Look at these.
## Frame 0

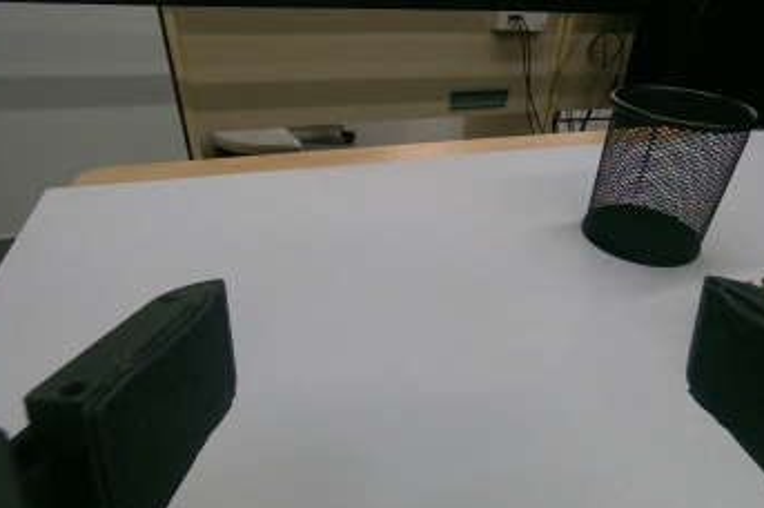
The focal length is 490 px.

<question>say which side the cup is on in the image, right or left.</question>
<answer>right</answer>
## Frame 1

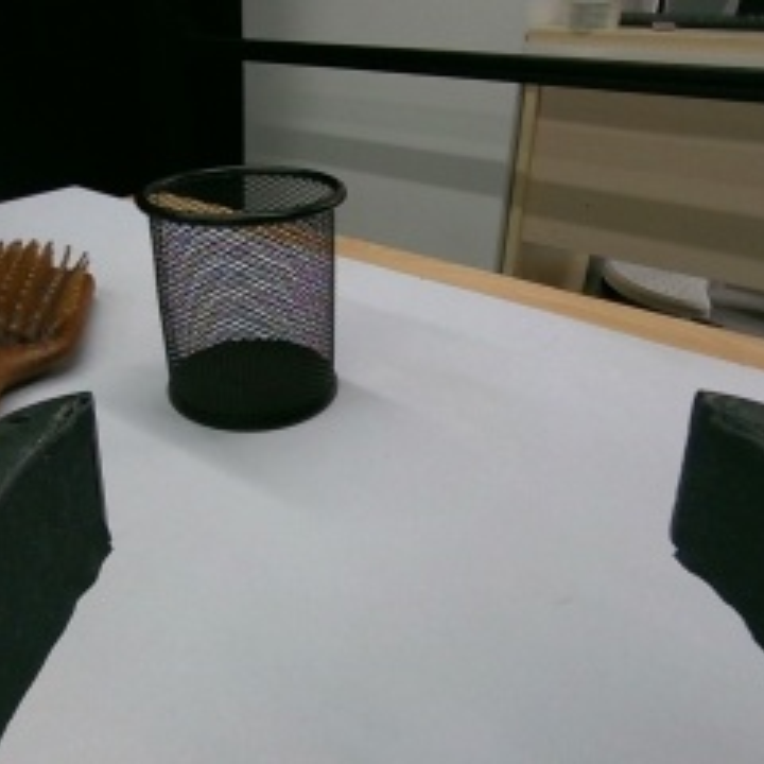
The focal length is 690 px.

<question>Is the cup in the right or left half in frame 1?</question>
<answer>left</answer>
